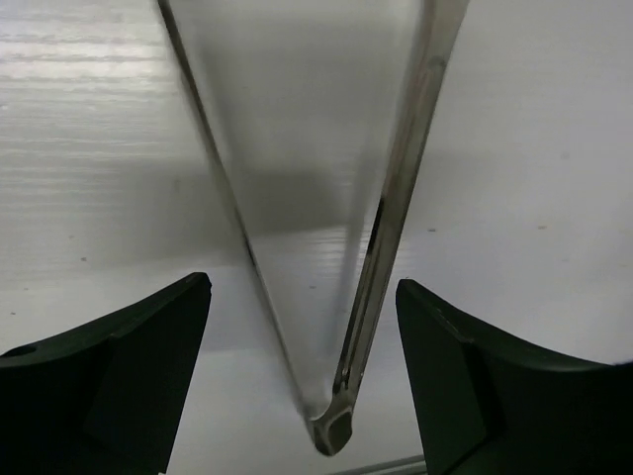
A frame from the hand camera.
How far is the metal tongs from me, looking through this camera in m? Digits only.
0.223
